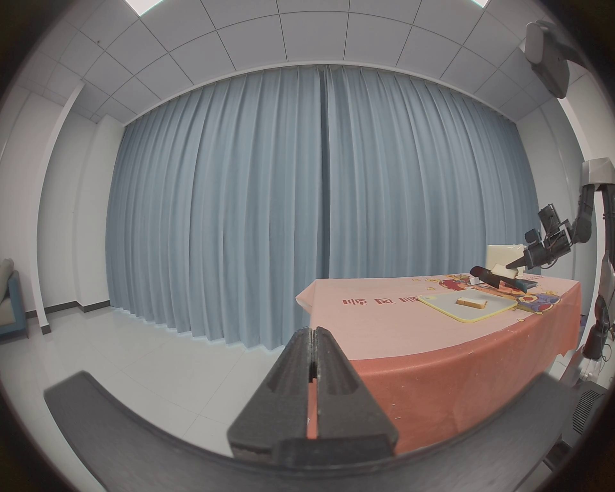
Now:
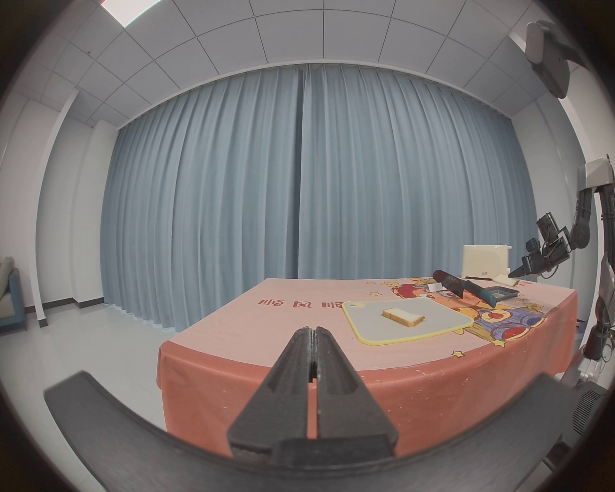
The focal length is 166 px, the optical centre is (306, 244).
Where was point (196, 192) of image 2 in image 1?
[216, 191]
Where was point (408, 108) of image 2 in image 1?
[425, 114]
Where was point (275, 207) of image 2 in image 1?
[304, 207]
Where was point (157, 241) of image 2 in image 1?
[172, 242]
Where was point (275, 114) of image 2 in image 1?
[299, 114]
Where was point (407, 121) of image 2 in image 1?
[425, 126]
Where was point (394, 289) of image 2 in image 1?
[441, 284]
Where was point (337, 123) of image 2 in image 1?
[361, 126]
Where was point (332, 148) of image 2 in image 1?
[358, 150]
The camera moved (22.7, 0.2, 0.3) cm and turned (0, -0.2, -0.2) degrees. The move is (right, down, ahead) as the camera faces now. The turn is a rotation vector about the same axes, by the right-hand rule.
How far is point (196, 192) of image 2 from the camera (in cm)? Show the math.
In image 1: (216, 191)
Lens distortion: too large to triangulate
Depth by eye ≈ 132.1 cm
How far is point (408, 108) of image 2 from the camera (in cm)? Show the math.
In image 1: (425, 114)
Lens distortion: too large to triangulate
Depth by eye ≈ 116.2 cm
